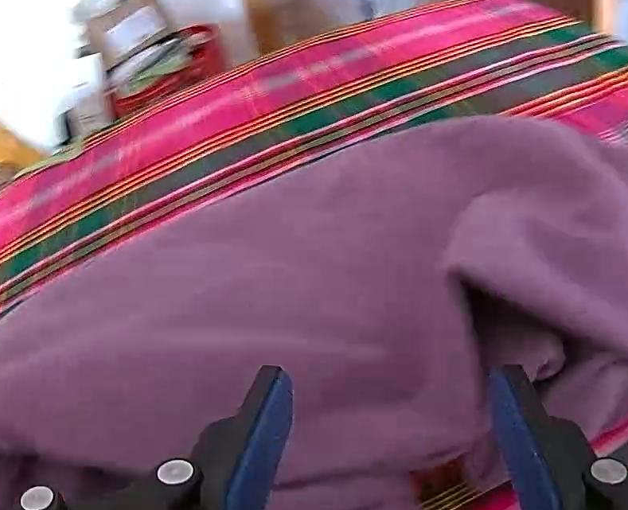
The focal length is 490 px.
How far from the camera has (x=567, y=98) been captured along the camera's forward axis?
0.33 meters

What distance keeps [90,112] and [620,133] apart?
46.93 inches

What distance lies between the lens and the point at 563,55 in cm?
38.4

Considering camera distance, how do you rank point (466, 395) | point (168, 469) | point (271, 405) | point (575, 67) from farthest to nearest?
point (575, 67) → point (466, 395) → point (271, 405) → point (168, 469)

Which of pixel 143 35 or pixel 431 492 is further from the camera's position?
pixel 143 35

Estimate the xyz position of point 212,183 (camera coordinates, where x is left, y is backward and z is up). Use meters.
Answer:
(0.080, -0.374, 0.055)

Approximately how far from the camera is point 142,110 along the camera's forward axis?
1.777 feet

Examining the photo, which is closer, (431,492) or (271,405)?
(271,405)

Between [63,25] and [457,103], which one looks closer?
[457,103]

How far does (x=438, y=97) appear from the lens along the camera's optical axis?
0.38 meters

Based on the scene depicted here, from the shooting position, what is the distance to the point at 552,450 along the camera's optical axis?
0.07m

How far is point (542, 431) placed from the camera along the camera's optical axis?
80 mm

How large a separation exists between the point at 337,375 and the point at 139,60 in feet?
3.73

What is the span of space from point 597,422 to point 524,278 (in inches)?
2.52

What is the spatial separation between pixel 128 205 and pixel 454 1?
1.530 feet

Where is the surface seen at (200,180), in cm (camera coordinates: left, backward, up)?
(9.1, -38.1, 5.9)

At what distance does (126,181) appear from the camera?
0.42 metres

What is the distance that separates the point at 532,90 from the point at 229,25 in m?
1.12

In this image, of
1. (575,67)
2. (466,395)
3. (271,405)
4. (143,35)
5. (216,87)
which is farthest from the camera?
(143,35)

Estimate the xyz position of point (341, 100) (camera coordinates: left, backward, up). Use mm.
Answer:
(-21, -414, 135)

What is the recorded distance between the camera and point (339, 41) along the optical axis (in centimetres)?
52.1

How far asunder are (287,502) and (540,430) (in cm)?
10.6

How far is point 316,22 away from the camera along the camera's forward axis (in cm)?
159.0
